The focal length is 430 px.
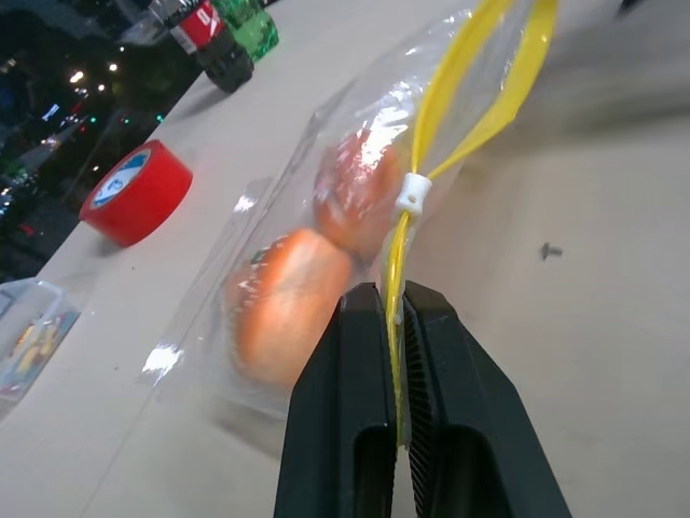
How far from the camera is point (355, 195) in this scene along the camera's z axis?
185 millimetres

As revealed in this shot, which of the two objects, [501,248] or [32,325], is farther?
[32,325]

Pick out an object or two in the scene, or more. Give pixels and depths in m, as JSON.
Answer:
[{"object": "small white slider", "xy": [412, 195], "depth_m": 0.093}]

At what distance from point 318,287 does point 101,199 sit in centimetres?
32.8

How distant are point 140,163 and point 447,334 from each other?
1.436 ft

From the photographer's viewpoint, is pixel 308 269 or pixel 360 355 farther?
pixel 308 269

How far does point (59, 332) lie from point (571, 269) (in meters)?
0.39

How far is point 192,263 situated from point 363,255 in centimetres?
17.9

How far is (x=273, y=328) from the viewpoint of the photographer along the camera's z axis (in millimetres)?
174

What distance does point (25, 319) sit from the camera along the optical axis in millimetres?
402

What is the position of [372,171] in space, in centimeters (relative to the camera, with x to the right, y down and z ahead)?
(1.2, -4.1, 18.1)

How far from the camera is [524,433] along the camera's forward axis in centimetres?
6.0

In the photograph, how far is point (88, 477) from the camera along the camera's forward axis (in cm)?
22.9

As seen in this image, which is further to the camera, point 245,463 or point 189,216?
point 189,216

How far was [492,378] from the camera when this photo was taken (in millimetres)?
67

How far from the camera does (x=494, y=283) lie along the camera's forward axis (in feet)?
0.54

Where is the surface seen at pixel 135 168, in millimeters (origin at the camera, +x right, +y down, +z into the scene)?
(-212, -101, 428)

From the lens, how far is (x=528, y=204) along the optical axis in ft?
0.58
